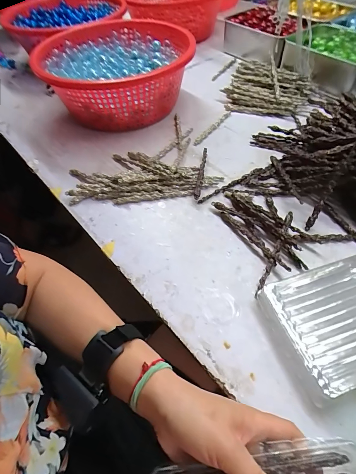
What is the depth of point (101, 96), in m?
0.612
